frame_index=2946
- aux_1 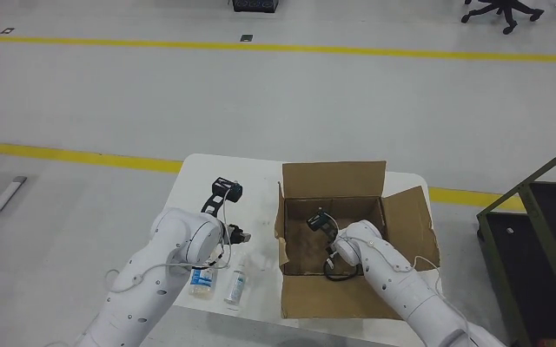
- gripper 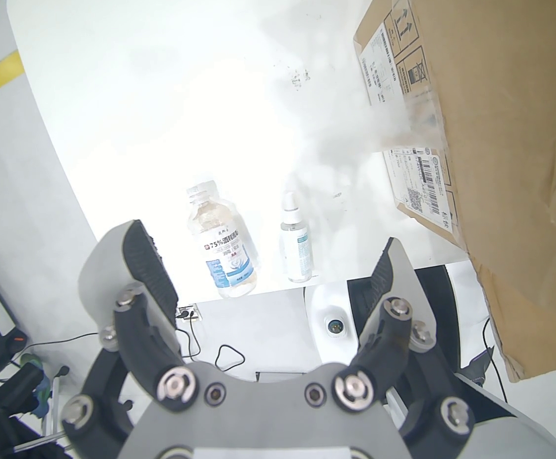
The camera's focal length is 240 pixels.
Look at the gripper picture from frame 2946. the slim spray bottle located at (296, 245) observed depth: 35.0 cm
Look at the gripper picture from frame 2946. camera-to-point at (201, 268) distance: 41.6 cm
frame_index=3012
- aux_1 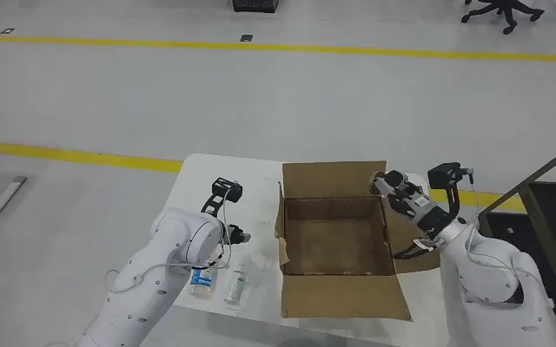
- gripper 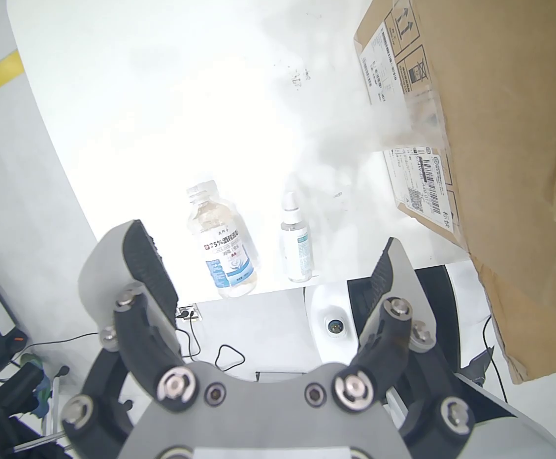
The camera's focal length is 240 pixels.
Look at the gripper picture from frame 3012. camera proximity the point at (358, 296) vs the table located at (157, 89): The table located at (157, 89)
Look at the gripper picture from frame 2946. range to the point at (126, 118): 33.5 cm
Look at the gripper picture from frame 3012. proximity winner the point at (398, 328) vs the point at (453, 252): The point at (398, 328)
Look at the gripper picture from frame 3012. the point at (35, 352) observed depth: 136.5 cm
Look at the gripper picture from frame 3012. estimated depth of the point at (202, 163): 35.2 cm
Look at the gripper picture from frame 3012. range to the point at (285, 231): 34.5 cm
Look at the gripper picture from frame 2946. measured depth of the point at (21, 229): 113.2 cm
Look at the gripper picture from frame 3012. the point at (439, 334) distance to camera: 75.9 cm
